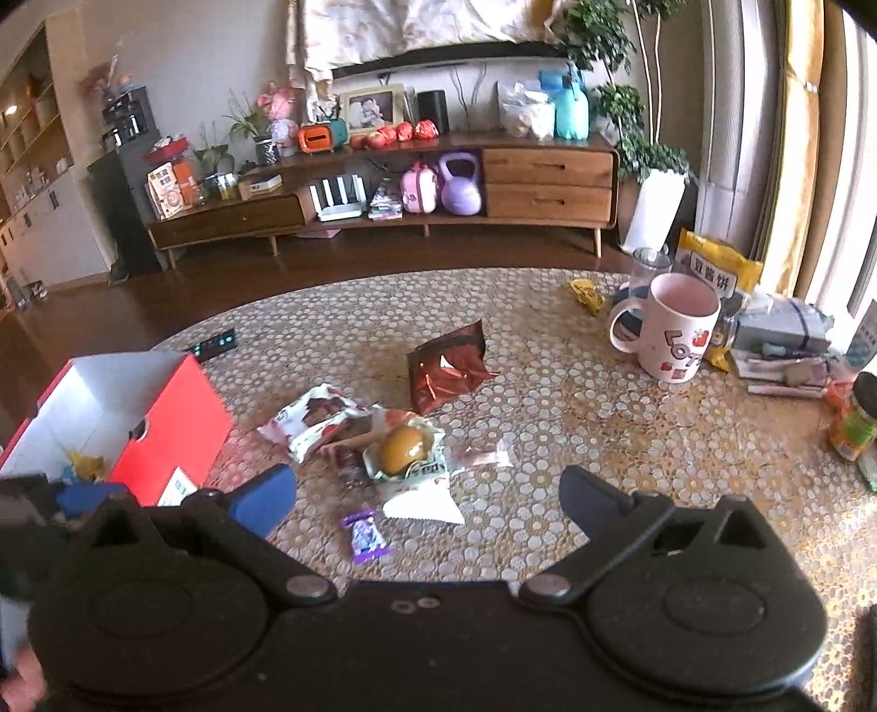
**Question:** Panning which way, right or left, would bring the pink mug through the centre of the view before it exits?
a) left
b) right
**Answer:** b) right

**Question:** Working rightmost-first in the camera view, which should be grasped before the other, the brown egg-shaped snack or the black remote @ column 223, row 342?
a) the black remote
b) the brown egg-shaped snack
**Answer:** b) the brown egg-shaped snack

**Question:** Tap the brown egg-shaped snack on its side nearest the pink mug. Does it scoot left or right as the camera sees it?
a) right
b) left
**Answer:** b) left

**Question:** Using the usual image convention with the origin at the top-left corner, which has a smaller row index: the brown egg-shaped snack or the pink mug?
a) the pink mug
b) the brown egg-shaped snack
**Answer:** a) the pink mug

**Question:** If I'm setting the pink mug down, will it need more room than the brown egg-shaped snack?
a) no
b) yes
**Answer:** b) yes

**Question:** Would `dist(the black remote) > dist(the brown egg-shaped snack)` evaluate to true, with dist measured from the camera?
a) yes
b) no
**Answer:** a) yes

